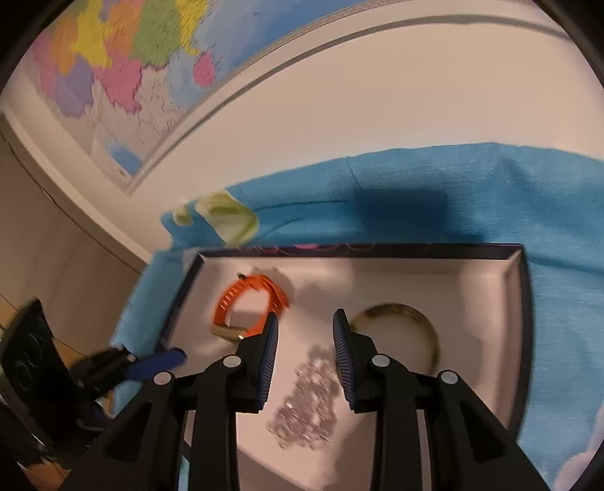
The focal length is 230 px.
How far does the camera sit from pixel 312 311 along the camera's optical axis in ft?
0.54

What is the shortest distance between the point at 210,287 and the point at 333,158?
188mm

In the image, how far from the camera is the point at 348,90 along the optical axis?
0.13 metres

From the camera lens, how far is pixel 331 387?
4.94 inches

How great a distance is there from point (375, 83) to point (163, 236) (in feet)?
2.38

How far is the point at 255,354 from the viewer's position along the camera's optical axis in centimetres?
8.5

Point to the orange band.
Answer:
(245, 302)

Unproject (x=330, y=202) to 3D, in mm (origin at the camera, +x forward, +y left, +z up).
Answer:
(197, -23, 52)

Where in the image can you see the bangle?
(408, 321)

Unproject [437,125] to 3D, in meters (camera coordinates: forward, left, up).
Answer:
(0.120, -0.093, 0.094)

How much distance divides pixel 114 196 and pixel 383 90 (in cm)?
76.7

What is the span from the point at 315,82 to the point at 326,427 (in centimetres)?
22.8

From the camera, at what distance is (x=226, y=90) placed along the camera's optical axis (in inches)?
6.03

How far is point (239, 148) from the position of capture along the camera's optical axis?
21.7 centimetres

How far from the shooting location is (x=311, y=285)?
0.568 ft

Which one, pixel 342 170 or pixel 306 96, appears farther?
pixel 342 170

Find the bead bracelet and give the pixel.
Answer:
(305, 400)

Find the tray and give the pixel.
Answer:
[522,340]

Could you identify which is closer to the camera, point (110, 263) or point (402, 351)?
point (402, 351)

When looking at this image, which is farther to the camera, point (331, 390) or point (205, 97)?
point (205, 97)

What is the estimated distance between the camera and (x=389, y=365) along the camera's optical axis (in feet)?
0.24
